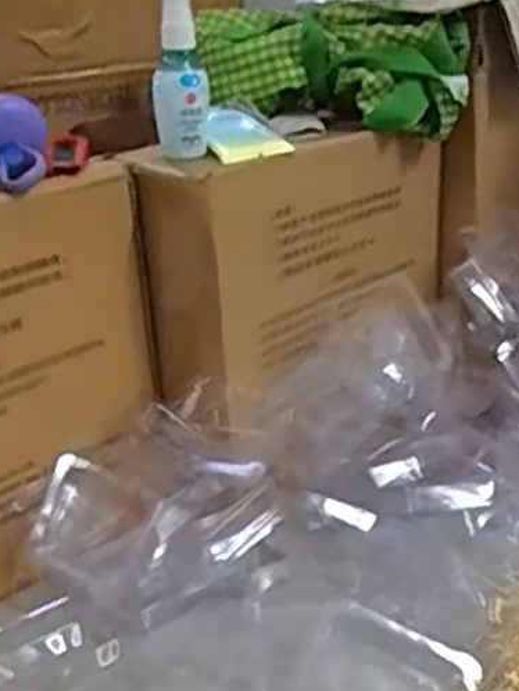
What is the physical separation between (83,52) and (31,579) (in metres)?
0.451

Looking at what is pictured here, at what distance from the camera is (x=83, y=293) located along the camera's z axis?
0.687 metres

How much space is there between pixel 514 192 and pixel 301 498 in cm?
36.6

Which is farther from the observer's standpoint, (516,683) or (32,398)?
(32,398)

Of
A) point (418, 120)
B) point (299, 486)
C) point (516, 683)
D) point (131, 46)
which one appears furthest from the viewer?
point (131, 46)

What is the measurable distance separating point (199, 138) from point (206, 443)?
0.730ft

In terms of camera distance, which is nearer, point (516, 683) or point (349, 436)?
point (516, 683)

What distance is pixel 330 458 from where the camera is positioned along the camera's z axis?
0.704 m

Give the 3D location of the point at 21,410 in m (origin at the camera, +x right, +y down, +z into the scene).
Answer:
(-0.162, 0.044, 0.675)

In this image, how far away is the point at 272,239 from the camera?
0.725 meters

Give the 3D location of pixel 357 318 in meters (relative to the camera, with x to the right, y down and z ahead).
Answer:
(0.083, -0.023, 0.830)

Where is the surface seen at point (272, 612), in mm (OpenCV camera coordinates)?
(9, 177, 653)

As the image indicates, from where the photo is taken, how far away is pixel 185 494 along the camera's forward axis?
66.8 centimetres

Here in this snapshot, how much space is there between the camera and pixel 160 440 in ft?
2.236

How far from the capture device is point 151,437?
2.233ft

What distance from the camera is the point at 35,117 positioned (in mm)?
662

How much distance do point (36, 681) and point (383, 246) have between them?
1.433ft

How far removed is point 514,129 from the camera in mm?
881

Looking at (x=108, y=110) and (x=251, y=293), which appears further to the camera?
(x=108, y=110)

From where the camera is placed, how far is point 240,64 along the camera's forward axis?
0.807m

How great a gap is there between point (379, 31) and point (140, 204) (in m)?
0.245

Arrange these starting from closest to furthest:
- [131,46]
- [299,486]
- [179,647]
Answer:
1. [179,647]
2. [299,486]
3. [131,46]

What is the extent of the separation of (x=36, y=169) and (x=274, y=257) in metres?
0.186
